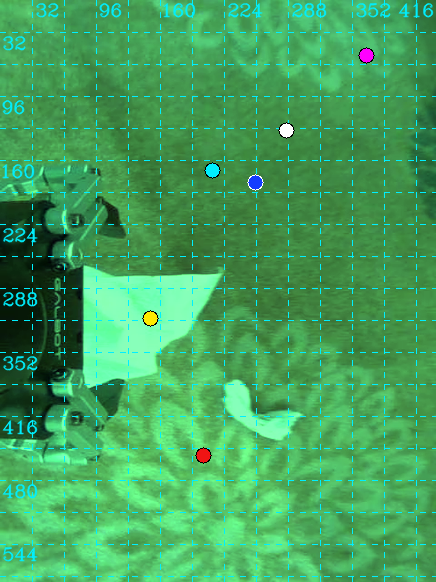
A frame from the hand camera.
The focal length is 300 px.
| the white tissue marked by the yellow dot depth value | 28.3 cm |
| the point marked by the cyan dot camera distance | 34.2 cm |
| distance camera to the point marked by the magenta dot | 45.2 cm |
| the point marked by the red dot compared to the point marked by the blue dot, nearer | the point marked by the red dot |
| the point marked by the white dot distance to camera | 38.4 cm |
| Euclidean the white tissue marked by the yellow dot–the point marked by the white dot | 28.4 cm |
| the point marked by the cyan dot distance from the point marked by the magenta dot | 30.8 cm |
